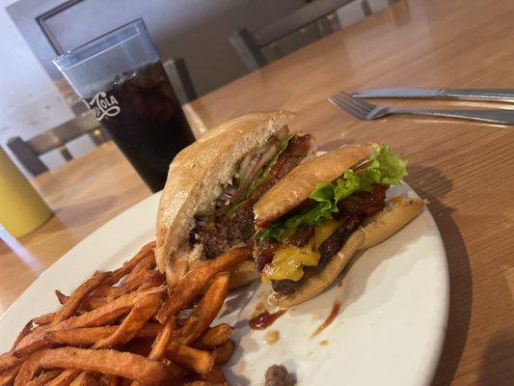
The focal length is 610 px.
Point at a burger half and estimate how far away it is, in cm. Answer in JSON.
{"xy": [222, 190], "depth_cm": 39.3}
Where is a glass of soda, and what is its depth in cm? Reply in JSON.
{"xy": [131, 97], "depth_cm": 45.6}
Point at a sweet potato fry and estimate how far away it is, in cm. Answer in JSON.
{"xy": [85, 319], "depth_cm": 34.7}
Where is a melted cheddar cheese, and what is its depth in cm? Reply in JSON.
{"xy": [298, 256], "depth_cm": 32.9}
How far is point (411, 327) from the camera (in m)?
0.283
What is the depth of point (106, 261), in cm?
44.0
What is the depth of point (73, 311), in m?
0.364
